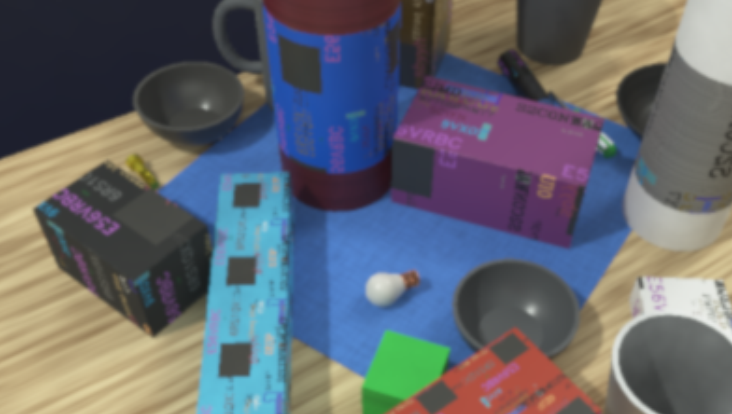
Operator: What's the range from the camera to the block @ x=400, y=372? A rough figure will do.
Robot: About 19 inches
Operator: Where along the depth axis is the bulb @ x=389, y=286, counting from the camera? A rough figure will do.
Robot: About 22 inches
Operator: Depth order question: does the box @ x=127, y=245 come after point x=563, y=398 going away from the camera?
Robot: Yes
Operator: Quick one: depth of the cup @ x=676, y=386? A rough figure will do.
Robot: About 19 inches
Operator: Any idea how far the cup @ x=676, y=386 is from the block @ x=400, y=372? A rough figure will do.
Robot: About 7 inches
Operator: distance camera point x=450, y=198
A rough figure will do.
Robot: About 24 inches
